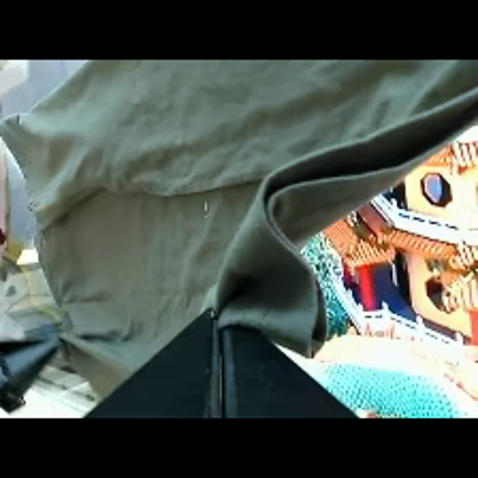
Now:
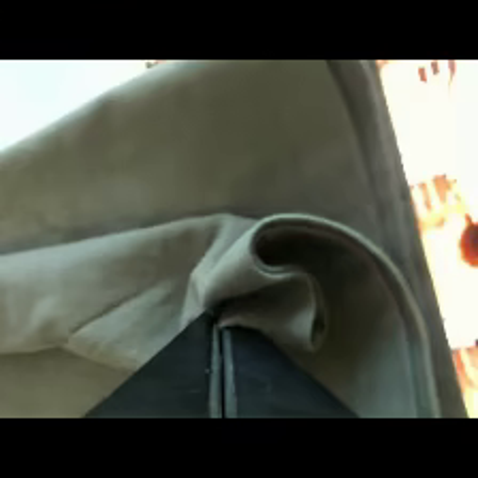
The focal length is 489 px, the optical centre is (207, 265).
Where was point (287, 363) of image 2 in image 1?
on the gripper
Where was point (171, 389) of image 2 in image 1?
on the gripper
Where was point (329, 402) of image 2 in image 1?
on the gripper
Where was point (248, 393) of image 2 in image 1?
on the gripper
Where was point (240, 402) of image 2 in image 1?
on the gripper
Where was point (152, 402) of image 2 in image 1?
on the gripper
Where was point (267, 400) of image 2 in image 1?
on the gripper
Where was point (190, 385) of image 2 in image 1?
on the gripper
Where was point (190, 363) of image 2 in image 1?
on the gripper
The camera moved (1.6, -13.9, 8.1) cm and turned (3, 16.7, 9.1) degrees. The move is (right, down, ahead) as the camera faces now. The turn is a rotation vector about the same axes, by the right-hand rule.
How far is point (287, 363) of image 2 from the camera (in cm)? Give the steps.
Match in image 1: it moves with the camera, so can't triangulate
Estimated depth ≈ 12.2 cm
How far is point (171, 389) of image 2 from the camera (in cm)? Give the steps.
Match in image 1: it moves with the camera, so can't triangulate
Estimated depth ≈ 10.7 cm
